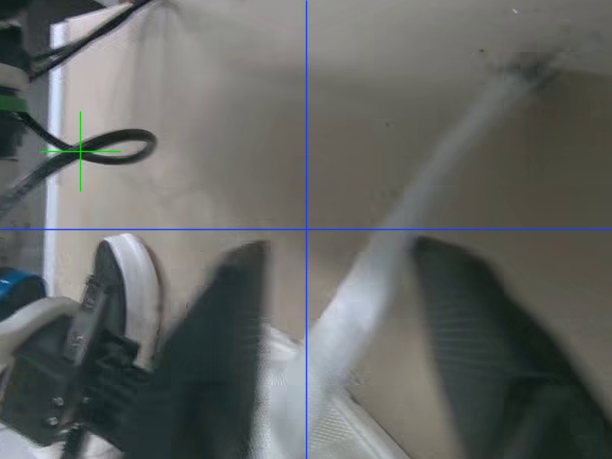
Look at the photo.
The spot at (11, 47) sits 23.5 cm from the camera.
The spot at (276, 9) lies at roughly 21.2 cm from the camera.
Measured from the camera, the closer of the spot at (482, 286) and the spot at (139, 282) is the spot at (482, 286).
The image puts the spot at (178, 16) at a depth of 29.2 cm.
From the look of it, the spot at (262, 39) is 22.2 cm from the camera.
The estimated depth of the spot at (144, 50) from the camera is 33.4 cm.
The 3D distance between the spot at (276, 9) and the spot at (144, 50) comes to 17.3 cm.
